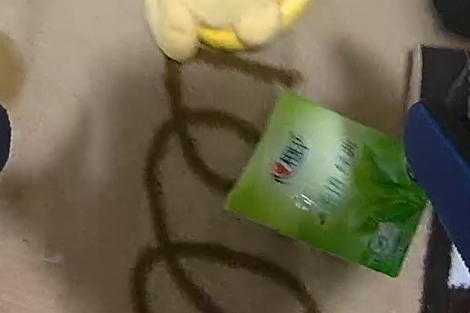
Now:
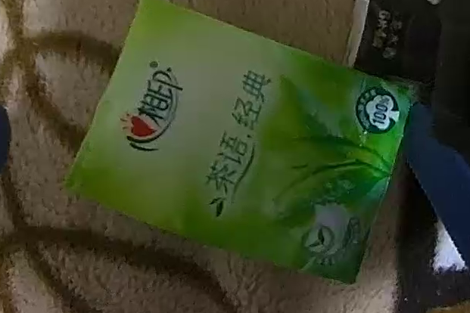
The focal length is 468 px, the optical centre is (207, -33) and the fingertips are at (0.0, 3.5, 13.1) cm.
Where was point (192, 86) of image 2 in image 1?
[313, 147]
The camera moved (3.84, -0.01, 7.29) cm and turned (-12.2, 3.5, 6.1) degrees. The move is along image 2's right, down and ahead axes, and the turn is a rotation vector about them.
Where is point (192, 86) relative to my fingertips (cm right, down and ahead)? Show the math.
In image 1: (313, 147)
Lens distortion: too large to triangulate
Depth by eye ~ 10.3 cm
Right of the camera = (x - centre x) * depth / focal length = (192 - 207) * 10.3 / 468 = -0.3 cm
Down from the camera = (y - centre y) * depth / focal length = (86 - (-33)) * 10.3 / 468 = 2.6 cm
From the fingertips = (right, down, depth) - fingertips = (-0.3, 2.6, 10.3) - (0.0, 3.5, 13.1) = (-0.3, -0.9, -2.8) cm
Would closing now pinch that exact spot? maybe
